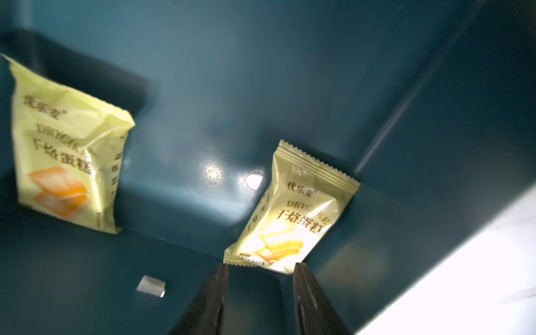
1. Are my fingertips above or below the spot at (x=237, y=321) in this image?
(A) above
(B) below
A
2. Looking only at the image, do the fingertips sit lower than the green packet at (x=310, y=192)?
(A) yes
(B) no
A
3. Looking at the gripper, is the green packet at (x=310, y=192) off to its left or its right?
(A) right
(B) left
A
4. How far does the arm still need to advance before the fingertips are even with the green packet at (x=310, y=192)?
0.9 inches
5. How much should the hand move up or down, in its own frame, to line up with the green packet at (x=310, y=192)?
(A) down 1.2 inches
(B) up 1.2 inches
B
